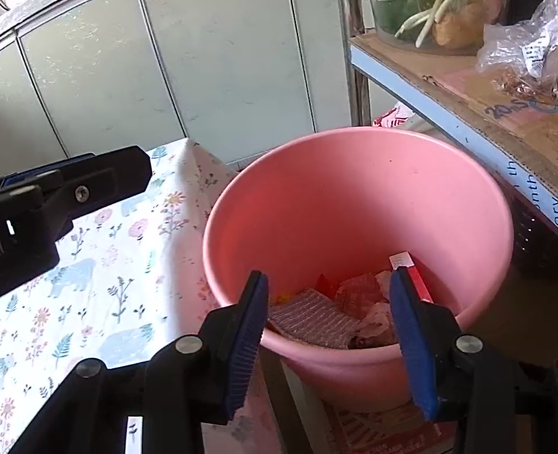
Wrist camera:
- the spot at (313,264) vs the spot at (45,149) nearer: spot at (313,264)
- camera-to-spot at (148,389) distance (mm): 69
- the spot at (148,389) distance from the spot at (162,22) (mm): 962
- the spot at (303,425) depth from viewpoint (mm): 371
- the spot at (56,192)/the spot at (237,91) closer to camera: spot at (56,192)
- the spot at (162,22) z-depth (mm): 789
